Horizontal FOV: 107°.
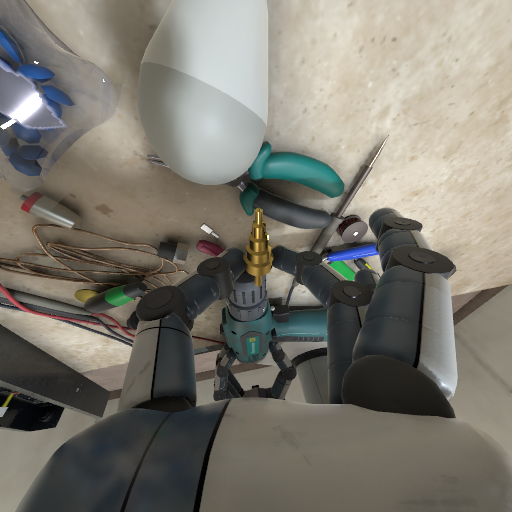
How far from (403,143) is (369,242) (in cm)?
10.3

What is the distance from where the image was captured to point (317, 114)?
0.126m

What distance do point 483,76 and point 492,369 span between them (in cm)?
315.3

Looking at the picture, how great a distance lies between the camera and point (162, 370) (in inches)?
2.42

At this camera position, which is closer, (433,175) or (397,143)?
(397,143)

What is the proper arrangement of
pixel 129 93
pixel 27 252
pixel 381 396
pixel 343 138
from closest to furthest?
pixel 381 396, pixel 129 93, pixel 343 138, pixel 27 252

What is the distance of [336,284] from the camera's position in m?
0.092

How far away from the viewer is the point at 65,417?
1774 millimetres

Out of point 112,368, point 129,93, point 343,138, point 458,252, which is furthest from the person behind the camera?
point 112,368

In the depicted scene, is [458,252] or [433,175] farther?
[458,252]

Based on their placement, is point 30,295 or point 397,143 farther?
point 30,295

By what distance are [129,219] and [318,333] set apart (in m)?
0.263

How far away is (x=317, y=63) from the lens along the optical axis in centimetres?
10.9

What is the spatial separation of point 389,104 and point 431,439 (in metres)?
0.178

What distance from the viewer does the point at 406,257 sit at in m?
0.068

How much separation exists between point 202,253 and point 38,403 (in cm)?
56.2

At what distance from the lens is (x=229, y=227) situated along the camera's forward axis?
176mm

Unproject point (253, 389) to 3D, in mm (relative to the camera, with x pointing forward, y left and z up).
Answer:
(325, 4, -230)

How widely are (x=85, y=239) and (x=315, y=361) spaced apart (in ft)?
2.329

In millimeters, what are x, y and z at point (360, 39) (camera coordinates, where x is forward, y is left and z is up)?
(105, -58, 121)

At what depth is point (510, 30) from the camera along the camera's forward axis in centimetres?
11.2

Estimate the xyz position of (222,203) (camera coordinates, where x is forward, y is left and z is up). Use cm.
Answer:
(15.9, 2.8, 4.4)

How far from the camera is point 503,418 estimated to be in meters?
1.690
